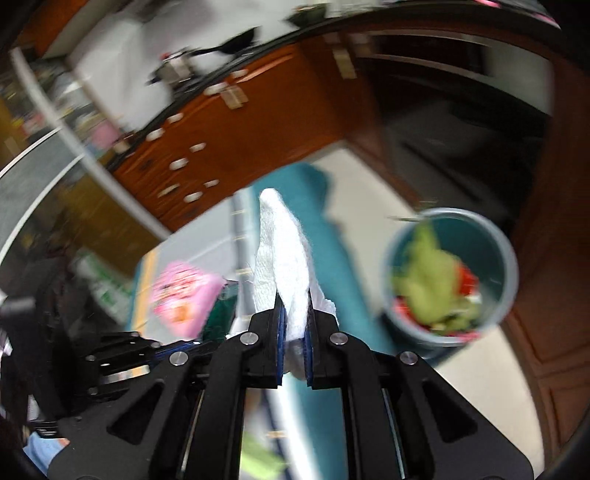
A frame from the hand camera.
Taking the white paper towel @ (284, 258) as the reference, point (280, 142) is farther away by 110 centimeters.
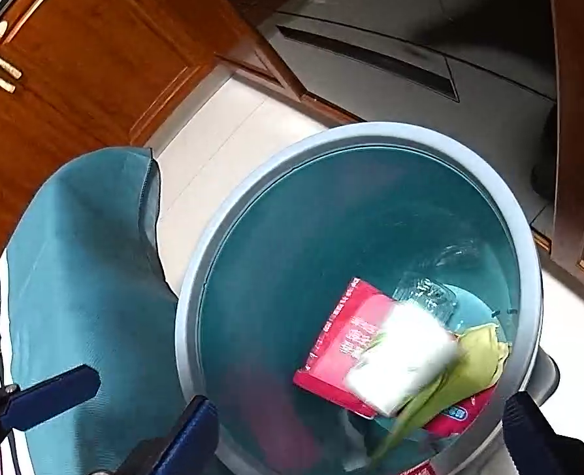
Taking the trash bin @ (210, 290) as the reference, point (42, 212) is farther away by 12 centimeters.
